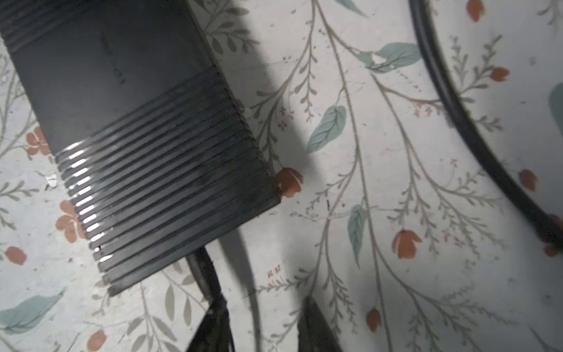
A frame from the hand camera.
<question>Give the depth of the spot at <467, 41> relative to the camera.
Options: 1.1 in | 2.4 in | 0.5 in | 5.1 in</question>
<answer>5.1 in</answer>
<question>For this image, determine the depth of the spot at <541, 222>.
Options: 8.5 in | 5.1 in</question>
<answer>5.1 in</answer>
<question>What distance is the spot at <282, 222> from the camera at?
Options: 2.7 in | 10.0 in | 5.2 in | 19.1 in</question>
<answer>5.2 in</answer>
<question>What's the camera's distance to the spot at <506, 181>?
Options: 2.1 in | 5.0 in | 3.3 in</question>
<answer>5.0 in</answer>
<question>Find the real distance, not the image one, between the spot at <506, 181> and the spot at <282, 222>.
Options: 3.6 in | 1.7 in</question>
<answer>3.6 in</answer>
<question>Compute the depth of the spot at <502, 51> in camera coordinates.
Options: 23.9 in | 11.0 in | 2.4 in | 5.1 in</question>
<answer>5.1 in</answer>
<question>Find the depth of the spot at <492, 69>.
Options: 5.1 in | 7.6 in | 3.4 in</question>
<answer>5.1 in</answer>
<question>camera to the spot at <184, 322> distance pls
Options: 2.2 in | 5.2 in | 8.1 in | 3.4 in</question>
<answer>5.2 in</answer>
